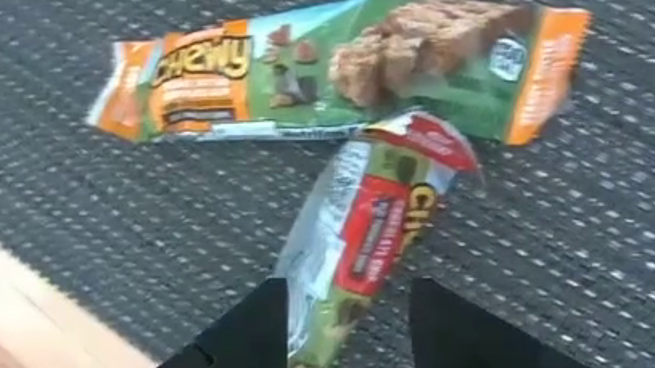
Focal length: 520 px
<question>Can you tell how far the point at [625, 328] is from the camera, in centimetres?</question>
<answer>14.5 cm.</answer>
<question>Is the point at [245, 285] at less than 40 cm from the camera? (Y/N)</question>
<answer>Y</answer>
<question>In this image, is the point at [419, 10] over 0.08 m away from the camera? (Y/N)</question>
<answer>Y</answer>
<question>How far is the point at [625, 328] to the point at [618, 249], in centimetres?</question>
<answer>Best guess: 2.2 cm.</answer>
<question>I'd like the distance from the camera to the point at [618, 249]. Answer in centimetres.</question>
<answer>Around 14.2 cm.</answer>
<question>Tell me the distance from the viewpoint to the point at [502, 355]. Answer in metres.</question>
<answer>Looks like 0.071 m.</answer>
